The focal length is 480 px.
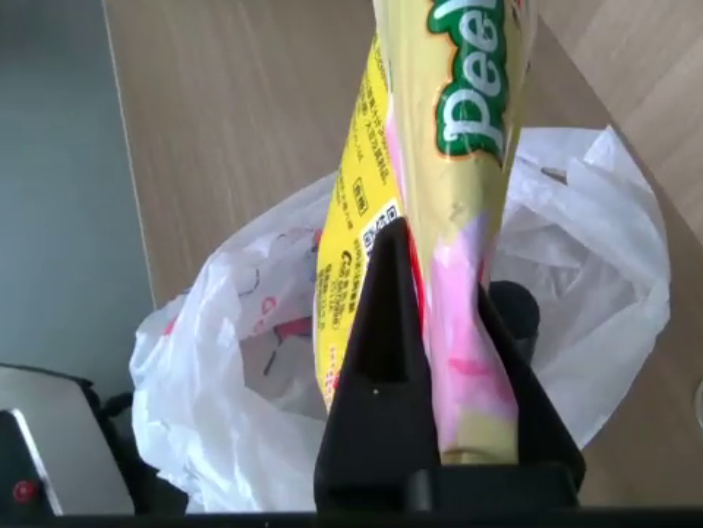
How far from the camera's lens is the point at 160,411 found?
0.766 feet

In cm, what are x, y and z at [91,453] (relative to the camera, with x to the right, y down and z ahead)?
(-42.0, 30.8, 79.0)

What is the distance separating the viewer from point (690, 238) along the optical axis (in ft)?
1.412

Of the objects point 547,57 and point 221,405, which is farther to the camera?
point 547,57

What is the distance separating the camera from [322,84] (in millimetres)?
462

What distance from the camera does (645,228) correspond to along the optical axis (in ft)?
0.921

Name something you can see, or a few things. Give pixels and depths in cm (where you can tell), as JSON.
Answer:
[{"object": "pouch", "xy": [440, 175], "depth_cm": 7.5}, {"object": "open bag", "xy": [242, 352]}]

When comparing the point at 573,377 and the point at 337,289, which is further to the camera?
the point at 573,377

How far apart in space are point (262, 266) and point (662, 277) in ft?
0.770

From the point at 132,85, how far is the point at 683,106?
0.497m

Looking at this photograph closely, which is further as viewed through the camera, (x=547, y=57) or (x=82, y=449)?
(x=82, y=449)

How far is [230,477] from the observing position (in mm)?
212

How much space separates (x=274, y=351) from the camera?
1.149 ft

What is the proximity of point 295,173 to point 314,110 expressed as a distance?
7.5 centimetres

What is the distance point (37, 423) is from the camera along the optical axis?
2.529 feet

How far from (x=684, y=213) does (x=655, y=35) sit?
0.166 meters

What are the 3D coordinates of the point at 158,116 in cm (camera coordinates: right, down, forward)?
(-16.8, -13.0, 42.5)

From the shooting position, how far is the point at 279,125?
433mm
